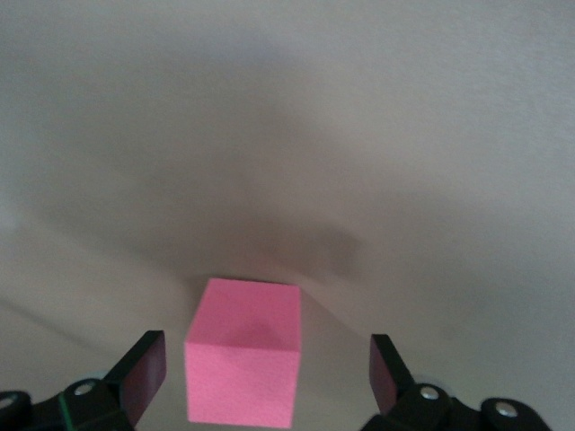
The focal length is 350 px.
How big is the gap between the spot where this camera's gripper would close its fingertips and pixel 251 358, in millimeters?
11

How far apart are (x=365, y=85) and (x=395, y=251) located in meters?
0.095

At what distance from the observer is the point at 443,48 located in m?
0.159

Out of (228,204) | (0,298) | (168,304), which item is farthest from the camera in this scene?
(0,298)

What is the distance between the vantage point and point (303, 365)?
0.837 feet

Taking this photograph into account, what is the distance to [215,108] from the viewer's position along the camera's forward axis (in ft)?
0.619

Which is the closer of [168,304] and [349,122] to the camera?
[349,122]

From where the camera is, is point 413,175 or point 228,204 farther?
point 228,204

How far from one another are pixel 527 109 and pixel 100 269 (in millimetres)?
280

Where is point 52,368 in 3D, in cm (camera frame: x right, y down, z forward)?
(-21.4, 13.5, 31.1)

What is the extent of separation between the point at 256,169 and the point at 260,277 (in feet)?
0.240

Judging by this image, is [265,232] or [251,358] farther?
[265,232]

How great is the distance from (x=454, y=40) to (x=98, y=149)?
0.203 metres

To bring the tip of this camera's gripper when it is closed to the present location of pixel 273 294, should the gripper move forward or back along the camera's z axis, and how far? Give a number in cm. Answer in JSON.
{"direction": "forward", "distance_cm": 5.1}

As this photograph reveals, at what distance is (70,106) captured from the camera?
0.203 metres

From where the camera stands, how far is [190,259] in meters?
0.234

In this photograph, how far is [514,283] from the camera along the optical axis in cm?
19.9

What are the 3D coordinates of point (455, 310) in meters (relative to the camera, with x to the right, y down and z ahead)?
(0.102, 0.056, 0.214)

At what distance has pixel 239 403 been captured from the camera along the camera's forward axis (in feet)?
0.583

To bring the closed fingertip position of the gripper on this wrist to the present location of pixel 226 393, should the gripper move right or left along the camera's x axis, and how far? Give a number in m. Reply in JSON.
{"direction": "left", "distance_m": 0.022}

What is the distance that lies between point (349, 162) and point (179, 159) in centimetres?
9.9

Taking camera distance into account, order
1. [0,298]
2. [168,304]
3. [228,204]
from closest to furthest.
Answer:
1. [228,204]
2. [168,304]
3. [0,298]

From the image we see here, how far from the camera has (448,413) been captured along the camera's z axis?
0.098 meters

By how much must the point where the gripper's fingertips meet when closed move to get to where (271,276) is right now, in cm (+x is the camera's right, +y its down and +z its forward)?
(-0.2, -2.5, 6.3)

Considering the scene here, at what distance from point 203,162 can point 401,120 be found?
11.1 centimetres

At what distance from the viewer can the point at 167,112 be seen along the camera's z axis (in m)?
0.194

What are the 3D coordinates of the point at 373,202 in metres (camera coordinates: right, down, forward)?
(0.046, -0.009, 0.195)
